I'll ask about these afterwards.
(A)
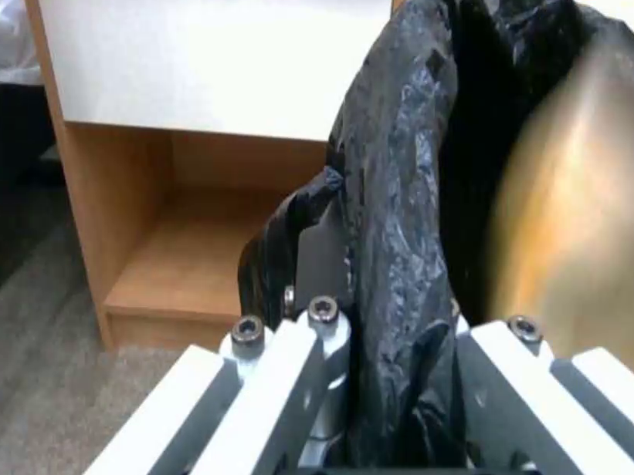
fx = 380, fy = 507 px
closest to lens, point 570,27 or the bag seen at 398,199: the bag seen at 398,199
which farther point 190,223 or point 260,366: point 190,223
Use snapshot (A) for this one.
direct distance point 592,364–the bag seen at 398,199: 4.8 centimetres
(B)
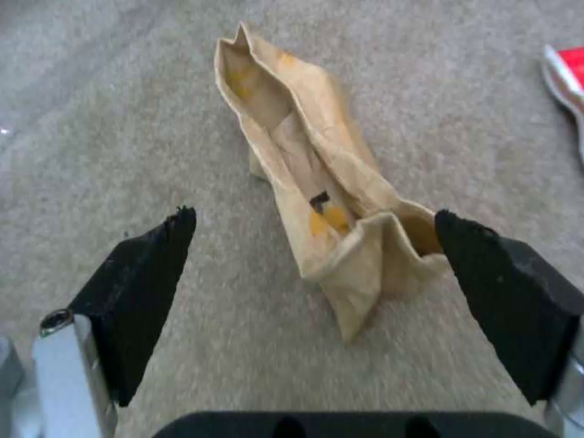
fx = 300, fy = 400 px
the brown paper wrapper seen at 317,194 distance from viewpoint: 22.4 centimetres
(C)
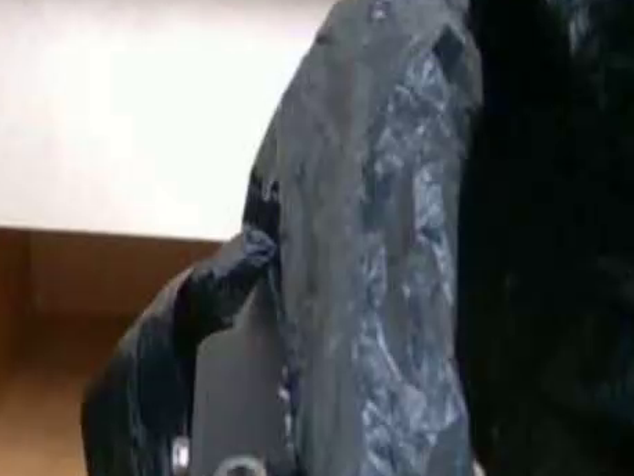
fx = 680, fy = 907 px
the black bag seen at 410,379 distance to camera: 9.4 centimetres
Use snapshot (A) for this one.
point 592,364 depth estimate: 7.6 centimetres
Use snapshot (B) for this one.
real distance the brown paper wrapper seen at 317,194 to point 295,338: 8.0 centimetres
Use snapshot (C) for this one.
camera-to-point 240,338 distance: 12.3 centimetres
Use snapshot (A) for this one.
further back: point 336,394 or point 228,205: point 228,205
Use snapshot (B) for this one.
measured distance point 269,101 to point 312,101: 4.9 centimetres
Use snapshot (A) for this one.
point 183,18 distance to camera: 37.9 centimetres
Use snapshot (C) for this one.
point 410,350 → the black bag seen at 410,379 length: 0.3 centimetres
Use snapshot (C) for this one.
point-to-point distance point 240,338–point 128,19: 34.8 centimetres
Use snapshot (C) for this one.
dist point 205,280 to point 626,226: 12.1 centimetres
